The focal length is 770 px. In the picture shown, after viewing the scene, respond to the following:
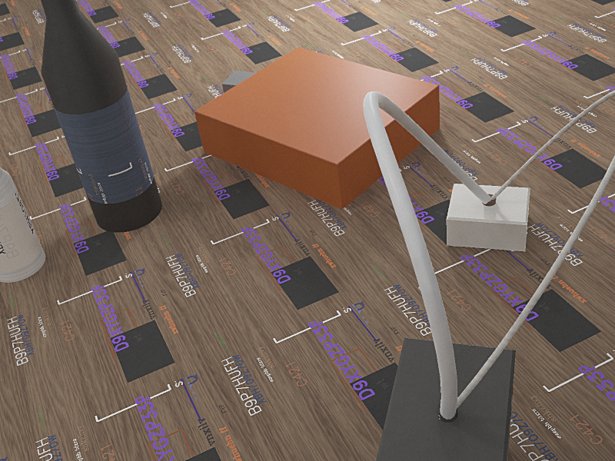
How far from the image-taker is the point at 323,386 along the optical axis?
2.106ft

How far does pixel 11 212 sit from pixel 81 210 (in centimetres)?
13.1

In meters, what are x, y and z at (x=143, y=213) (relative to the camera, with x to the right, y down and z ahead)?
(-0.180, -0.018, 0.840)

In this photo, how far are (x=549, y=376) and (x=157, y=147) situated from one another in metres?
0.571

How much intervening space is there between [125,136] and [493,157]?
0.407 meters

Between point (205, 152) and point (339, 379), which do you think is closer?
point (339, 379)

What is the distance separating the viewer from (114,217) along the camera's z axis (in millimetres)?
832

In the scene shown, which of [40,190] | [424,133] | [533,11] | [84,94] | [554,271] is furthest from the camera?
[533,11]

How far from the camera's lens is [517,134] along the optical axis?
90.1cm

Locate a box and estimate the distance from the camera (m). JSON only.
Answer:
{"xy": [314, 124], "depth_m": 0.859}

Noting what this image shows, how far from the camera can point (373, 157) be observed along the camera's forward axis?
83.9 centimetres

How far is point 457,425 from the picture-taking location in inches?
18.36

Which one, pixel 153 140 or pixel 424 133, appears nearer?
pixel 424 133

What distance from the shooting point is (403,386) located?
0.495 m

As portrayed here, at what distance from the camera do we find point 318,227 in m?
0.810

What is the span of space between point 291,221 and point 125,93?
0.216m

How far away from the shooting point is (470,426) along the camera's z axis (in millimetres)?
465

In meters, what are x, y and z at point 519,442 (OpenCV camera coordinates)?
(0.159, 0.160, 0.577)
